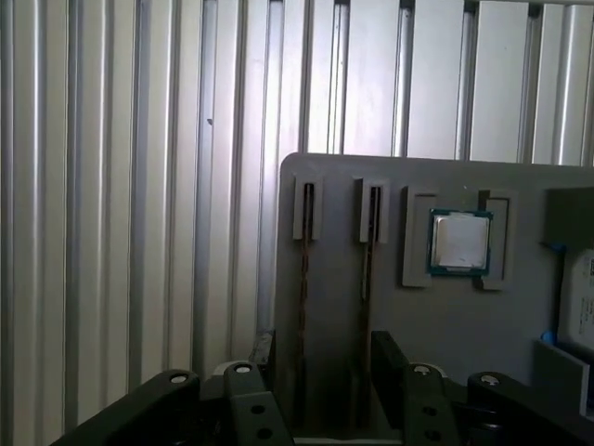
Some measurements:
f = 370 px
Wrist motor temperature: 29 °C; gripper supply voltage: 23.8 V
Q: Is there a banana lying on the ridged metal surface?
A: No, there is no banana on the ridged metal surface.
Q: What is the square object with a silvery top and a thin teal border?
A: a computer processor (CPU)
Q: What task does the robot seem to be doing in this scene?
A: handling computer parts
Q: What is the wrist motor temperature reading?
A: 29 °C
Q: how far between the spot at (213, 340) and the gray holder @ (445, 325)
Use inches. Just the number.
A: 5.6
